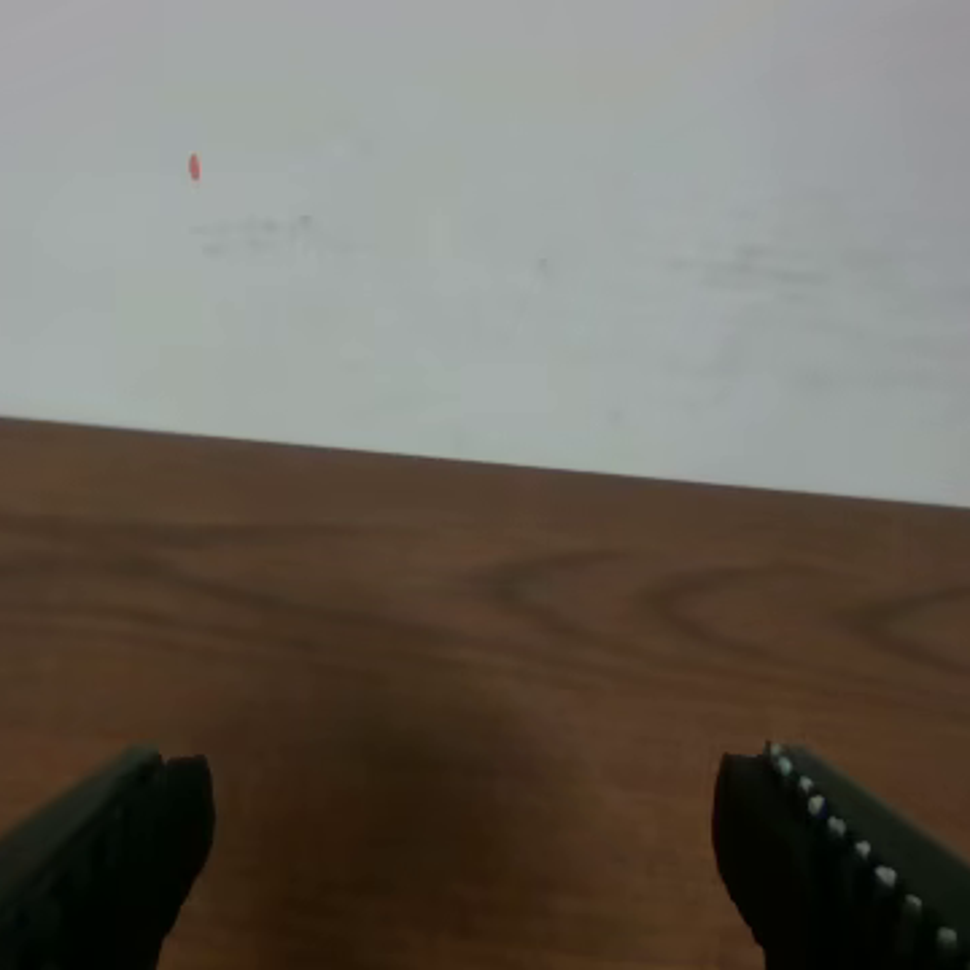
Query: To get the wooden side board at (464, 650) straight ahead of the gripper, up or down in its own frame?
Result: Down.
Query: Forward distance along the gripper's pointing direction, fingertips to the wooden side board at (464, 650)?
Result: 289 millimeters.
